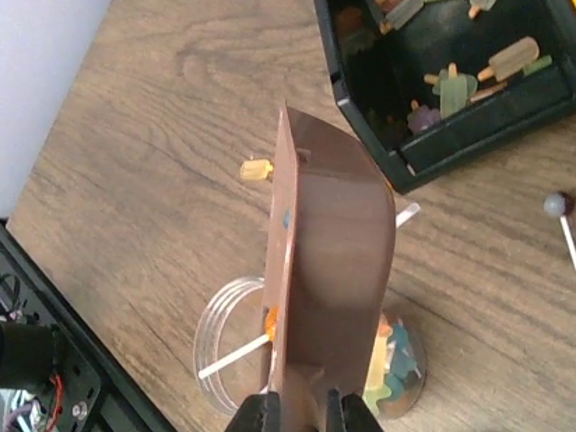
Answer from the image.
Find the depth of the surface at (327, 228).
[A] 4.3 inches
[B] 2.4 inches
[A]
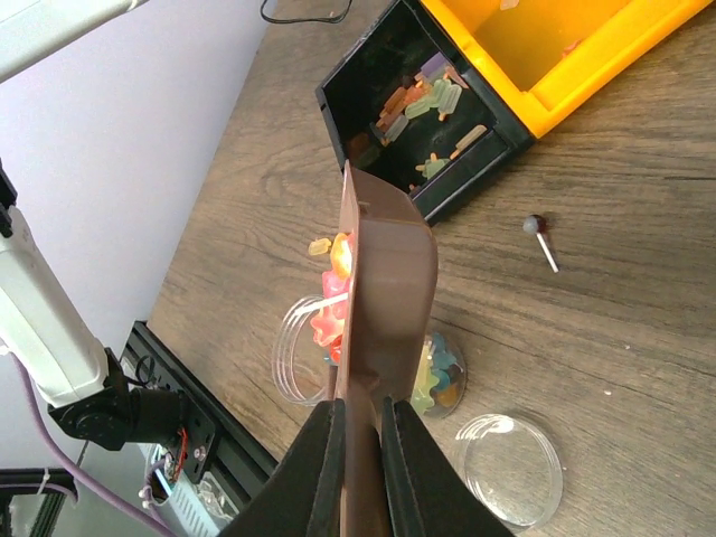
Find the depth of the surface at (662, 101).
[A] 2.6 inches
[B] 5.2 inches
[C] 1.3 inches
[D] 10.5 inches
[D]
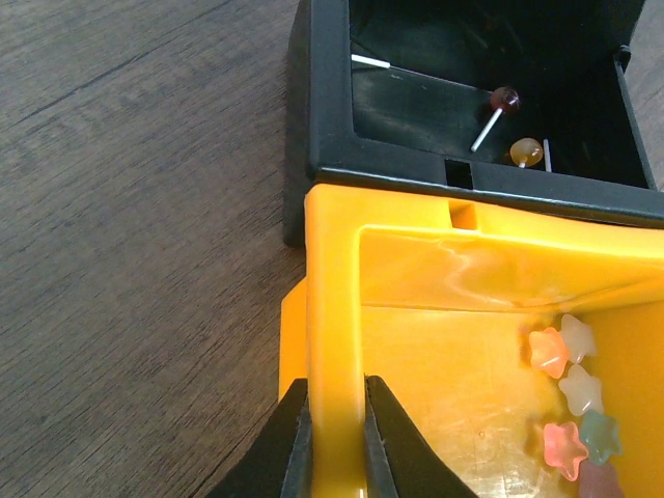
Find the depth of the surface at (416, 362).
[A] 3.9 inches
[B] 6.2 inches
[B]
